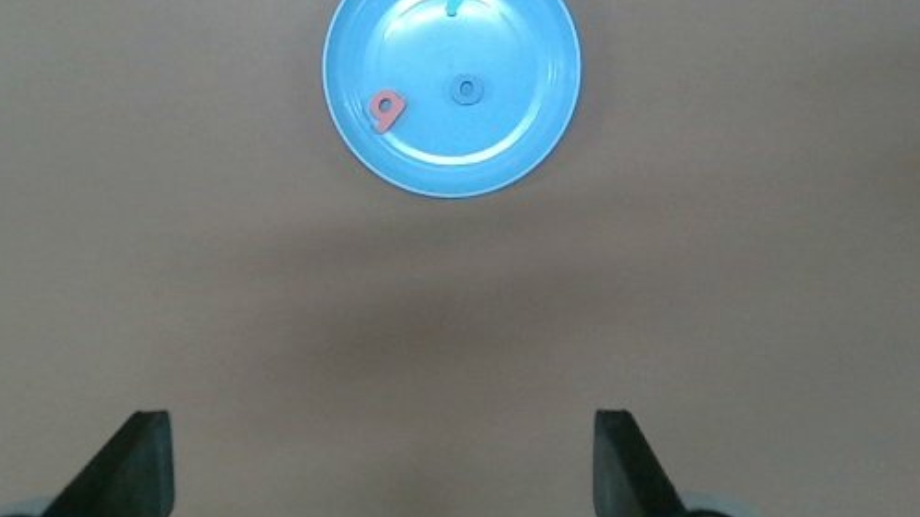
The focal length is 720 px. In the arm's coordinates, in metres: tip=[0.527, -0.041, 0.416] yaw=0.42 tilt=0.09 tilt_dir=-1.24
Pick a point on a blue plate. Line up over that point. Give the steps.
Blue plate: at (451, 56)
Spot straight below the gripper: (421, 144)
Offset right in the image ≈ 0.025 m
Offset up in the image ≈ 0.069 m
Image right, in the arm's axes = (cos(yaw), sin(yaw)) = (cos(0.42), sin(0.42)) = (0.913, 0.408)
Image up, in the arm's axes = (-sin(yaw), cos(yaw)) = (-0.408, 0.913)
Move = offset right × image right + offset up × image up = 0.025 × (0.913, 0.408) + 0.069 × (-0.408, 0.913) = (-0.005, 0.073) m
New position = tip + move = (0.527, -0.041) + (-0.005, 0.073) = (0.522, 0.032) m
Distance to move = √((-0.005)² + 0.073²) = 0.073 m
Lined up already (within 0.02 m)? 0.073 ≥ 0.02, so no
